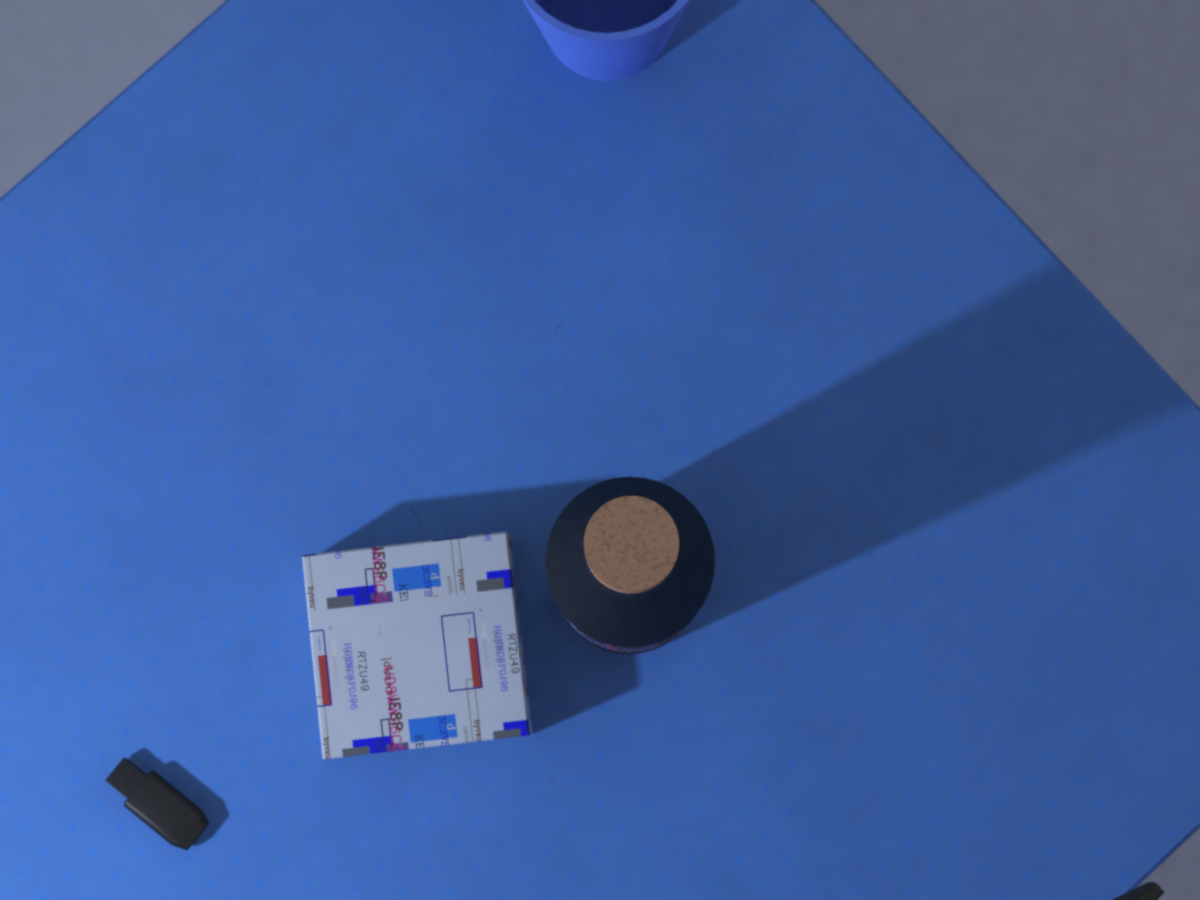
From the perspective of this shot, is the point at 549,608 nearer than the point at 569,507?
No

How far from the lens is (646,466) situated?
0.98 meters

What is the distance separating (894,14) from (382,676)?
1.08 metres

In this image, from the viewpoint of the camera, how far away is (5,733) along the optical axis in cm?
96.7

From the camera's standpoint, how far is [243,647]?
3.183ft

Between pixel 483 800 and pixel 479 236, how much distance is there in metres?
0.23

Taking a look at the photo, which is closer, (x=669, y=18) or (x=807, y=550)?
(x=669, y=18)

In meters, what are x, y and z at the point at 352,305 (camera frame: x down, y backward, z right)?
(-0.060, -0.985, -0.103)

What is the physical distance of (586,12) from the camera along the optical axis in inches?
39.11

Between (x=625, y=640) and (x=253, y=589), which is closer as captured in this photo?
(x=625, y=640)

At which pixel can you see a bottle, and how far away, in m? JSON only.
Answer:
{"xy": [630, 564], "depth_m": 0.741}

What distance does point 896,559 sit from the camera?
3.188ft

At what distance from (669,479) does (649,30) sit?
0.19 meters

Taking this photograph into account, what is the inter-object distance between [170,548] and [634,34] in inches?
11.28

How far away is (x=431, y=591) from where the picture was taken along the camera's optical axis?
945mm

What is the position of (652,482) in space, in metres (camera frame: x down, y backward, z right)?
(0.011, -0.834, 0.019)

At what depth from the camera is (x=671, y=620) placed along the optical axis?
0.82 metres

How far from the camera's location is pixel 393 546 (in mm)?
947
